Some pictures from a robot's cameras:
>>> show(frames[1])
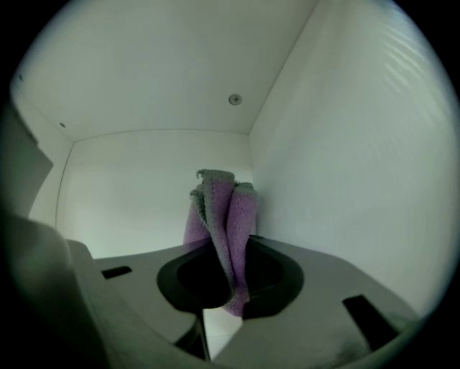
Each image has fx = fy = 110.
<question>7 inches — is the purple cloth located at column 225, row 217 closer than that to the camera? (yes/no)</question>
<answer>yes</answer>
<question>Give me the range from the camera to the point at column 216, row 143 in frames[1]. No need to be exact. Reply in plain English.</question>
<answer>The photo places the point at column 216, row 143 in frames[1] at a depth of 6 inches.</answer>
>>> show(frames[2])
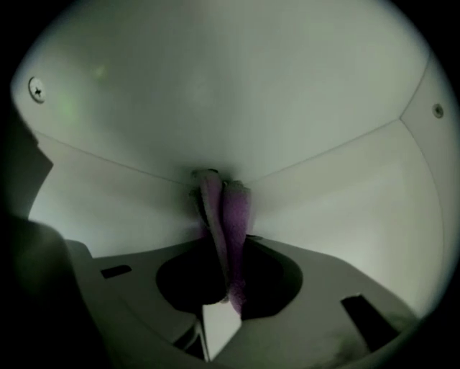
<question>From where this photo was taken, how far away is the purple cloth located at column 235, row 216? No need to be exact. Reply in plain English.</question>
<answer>The purple cloth located at column 235, row 216 lies at roughly 3 inches from the camera.</answer>
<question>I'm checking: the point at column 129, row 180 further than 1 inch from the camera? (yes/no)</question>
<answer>yes</answer>
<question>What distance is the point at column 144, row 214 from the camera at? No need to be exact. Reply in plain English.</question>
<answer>In this image, the depth of the point at column 144, row 214 is roughly 3 inches.</answer>
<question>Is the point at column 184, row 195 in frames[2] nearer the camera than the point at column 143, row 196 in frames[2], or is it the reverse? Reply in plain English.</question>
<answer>Of the point at column 143, row 196 in frames[2] and the point at column 184, row 195 in frames[2], the one nearer the lens is the point at column 143, row 196 in frames[2].</answer>
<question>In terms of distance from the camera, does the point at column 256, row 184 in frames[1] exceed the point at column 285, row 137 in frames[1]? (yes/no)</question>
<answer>yes</answer>
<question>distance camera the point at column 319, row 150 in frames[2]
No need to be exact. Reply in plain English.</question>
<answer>Measured from the camera, the point at column 319, row 150 in frames[2] is 4 inches away.</answer>
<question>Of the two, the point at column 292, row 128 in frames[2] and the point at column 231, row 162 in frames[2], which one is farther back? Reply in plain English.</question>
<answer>Of the point at column 292, row 128 in frames[2] and the point at column 231, row 162 in frames[2], the camera is farther from the point at column 231, row 162 in frames[2].</answer>
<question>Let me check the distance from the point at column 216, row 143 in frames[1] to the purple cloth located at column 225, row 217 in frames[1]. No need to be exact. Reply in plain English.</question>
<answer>Straight-line distance, the point at column 216, row 143 in frames[1] to the purple cloth located at column 225, row 217 in frames[1]: 4 inches.</answer>
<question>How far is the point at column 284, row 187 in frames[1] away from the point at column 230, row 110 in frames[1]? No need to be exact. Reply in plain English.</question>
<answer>Taking depth into account, the point at column 284, row 187 in frames[1] and the point at column 230, row 110 in frames[1] are 4 inches apart.</answer>
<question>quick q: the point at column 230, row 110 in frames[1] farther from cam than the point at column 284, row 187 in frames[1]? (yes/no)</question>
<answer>yes</answer>
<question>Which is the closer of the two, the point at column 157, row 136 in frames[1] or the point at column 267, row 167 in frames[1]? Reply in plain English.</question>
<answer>Weighing the point at column 157, row 136 in frames[1] against the point at column 267, row 167 in frames[1] for camera distance, the nearer is the point at column 267, row 167 in frames[1].</answer>
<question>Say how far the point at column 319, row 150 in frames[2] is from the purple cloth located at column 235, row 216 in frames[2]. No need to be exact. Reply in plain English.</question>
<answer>Measured in 3D, the distance from the point at column 319, row 150 in frames[2] to the purple cloth located at column 235, row 216 in frames[2] is 4 inches.</answer>
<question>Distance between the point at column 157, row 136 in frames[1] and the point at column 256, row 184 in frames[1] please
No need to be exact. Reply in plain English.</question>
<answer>The Euclidean distance from the point at column 157, row 136 in frames[1] to the point at column 256, row 184 in frames[1] measures 6 inches.</answer>
